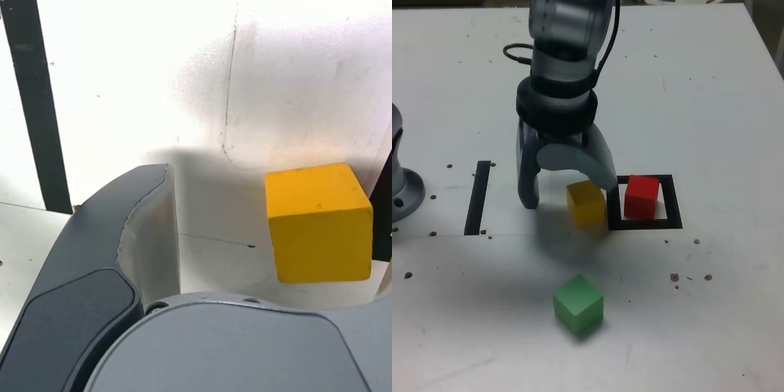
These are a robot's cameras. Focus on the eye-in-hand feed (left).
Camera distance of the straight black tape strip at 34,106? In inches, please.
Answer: 6.6 inches.
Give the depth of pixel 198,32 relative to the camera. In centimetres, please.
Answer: 14.0 centimetres.
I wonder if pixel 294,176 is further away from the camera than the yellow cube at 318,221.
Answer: Yes.
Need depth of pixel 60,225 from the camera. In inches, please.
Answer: 8.4 inches.
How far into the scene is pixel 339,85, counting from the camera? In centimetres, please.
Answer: 14.4 centimetres.
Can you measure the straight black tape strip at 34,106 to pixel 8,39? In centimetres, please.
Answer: 3.4 centimetres.
